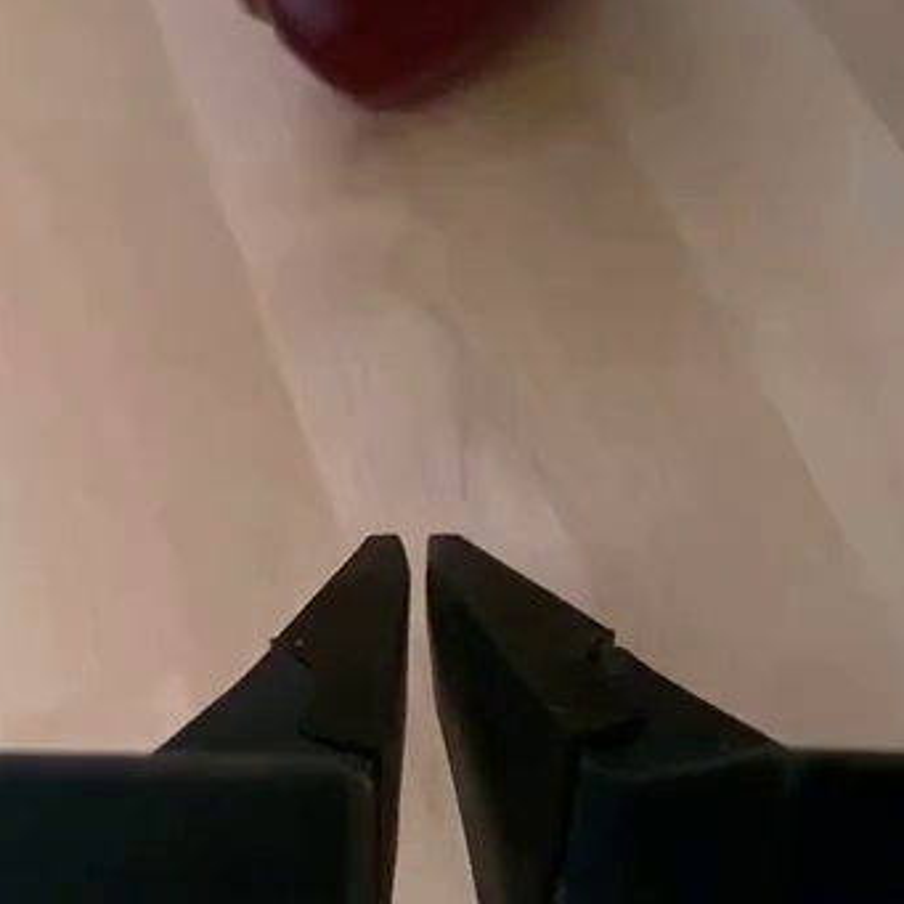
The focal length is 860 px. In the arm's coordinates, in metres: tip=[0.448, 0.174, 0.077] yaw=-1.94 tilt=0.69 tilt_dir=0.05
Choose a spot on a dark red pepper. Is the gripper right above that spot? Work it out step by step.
Dark red pepper: pixel (393, 17)
Going straight down, the gripper lands at: (511, 622)
Error right in the image ≈ -0.012 m
Error up in the image ≈ 0.121 m
Image right, in the arm's axes = (cos(yaw), sin(yaw)) = (cos(-1.94), sin(-1.94)) = (-0.361, -0.933)
Image up, in the arm's axes = (-sin(yaw), cos(yaw)) = (0.933, -0.361)
Move = error right × image right + error up × image up = -0.012 × (-0.361, -0.933) + 0.121 × (0.933, -0.361) = (0.117, -0.032) m
New position = tip + move = (0.448, 0.174) + (0.117, -0.032) = (0.565, 0.142) m
Distance to move = √(0.117² + (-0.032)²) = 0.121 m
Lined up (within 0.02 m)? 0.121 ≥ 0.02, so no
